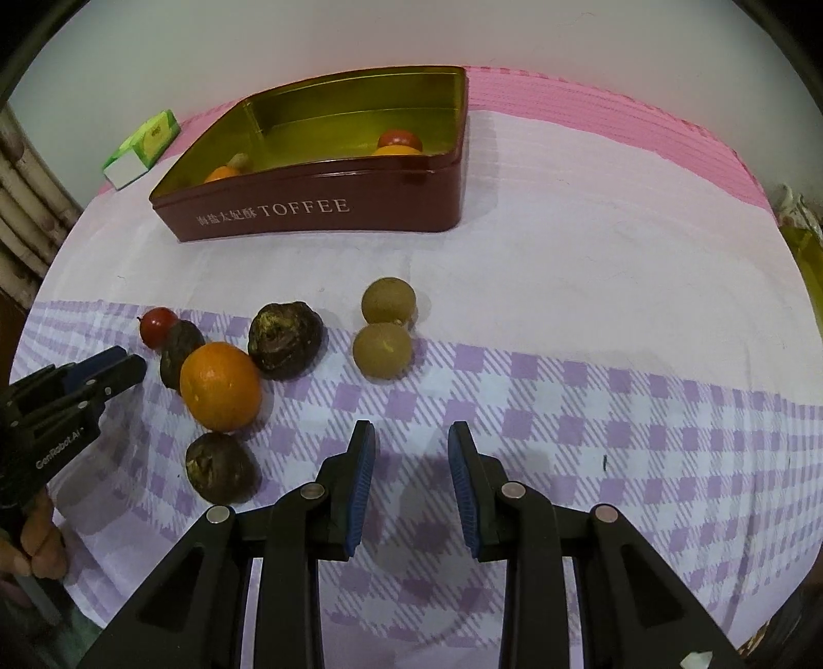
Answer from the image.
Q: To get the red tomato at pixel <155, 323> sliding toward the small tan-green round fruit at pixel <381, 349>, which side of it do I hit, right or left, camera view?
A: left
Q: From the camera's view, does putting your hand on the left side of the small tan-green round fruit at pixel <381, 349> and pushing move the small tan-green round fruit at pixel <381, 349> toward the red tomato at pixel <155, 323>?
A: no
